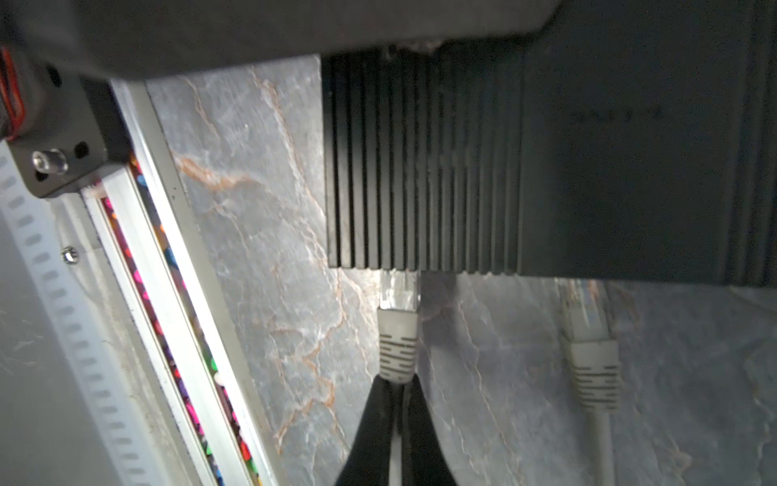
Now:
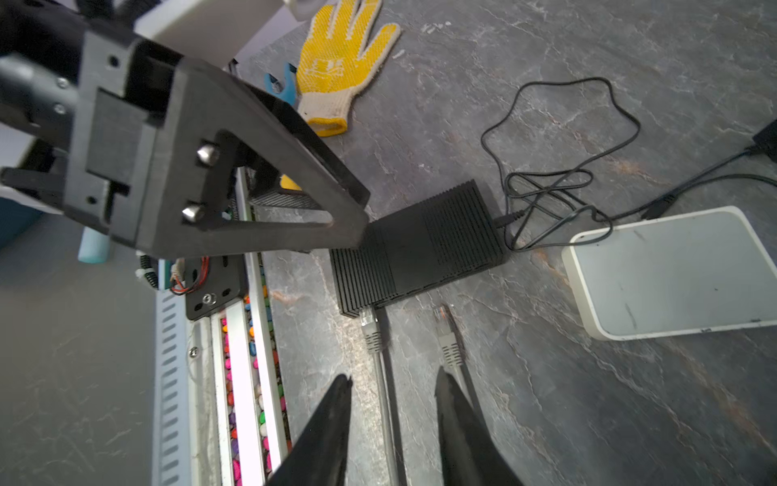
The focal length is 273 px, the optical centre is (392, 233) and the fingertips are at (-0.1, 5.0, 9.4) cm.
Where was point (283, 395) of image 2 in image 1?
[241, 351]
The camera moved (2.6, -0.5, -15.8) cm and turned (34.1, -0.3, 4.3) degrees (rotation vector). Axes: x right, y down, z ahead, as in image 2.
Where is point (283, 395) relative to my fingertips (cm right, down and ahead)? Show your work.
Same point in image 1: (241, 351)
Lens distortion: small
Corrected for the turn = (241, 351) rotated by (-34.1, 0.3, -4.3) degrees = (158, 686)
Disparity in y = 686 - 395 = 291 px
Pixels from centre = 686 - 233 = 453 px
Depth = (focal length * move down - pixels from centre * move ahead) / disparity = (273 * (-0.5) - 453 * (-15.8)) / 291 = (-136.5 - (-7157.4)) / 291 = 7020.9 / 291 = 24.1 cm
Right of the camera: about -9.7 cm
Down from the camera: about 13.4 cm
From the fingertips = (right, down, depth) - fingertips = (-9.7, 13.4, 24.1) - (-0.1, 5.0, 9.4) = (-9.6, 8.4, 14.7) cm
If I closed now, would that point be between the fingertips? no
